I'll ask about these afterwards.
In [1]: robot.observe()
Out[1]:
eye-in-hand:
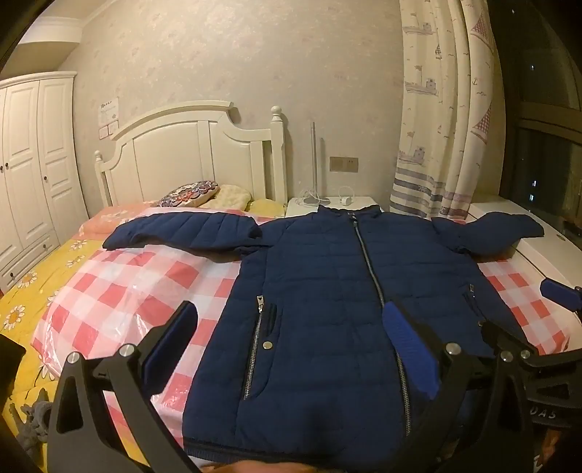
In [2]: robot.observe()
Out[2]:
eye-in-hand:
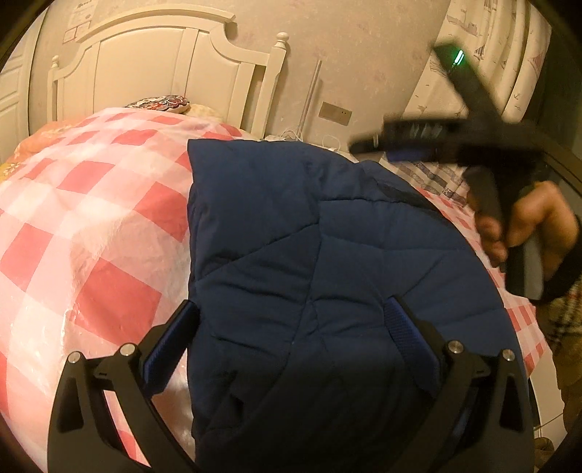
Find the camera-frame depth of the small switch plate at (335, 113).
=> 42.2 inches
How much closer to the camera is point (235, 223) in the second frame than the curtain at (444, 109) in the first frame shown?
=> 20.5 inches
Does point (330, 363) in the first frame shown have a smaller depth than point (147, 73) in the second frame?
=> yes
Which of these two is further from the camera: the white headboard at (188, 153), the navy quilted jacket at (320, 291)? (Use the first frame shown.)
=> the white headboard
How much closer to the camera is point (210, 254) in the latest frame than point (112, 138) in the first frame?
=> 41.9 inches
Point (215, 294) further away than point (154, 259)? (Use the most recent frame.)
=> no
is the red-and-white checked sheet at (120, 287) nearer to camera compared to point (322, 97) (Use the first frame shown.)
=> yes
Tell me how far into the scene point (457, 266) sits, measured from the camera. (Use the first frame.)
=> 15.9 inches
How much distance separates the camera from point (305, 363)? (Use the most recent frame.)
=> 3.9 inches
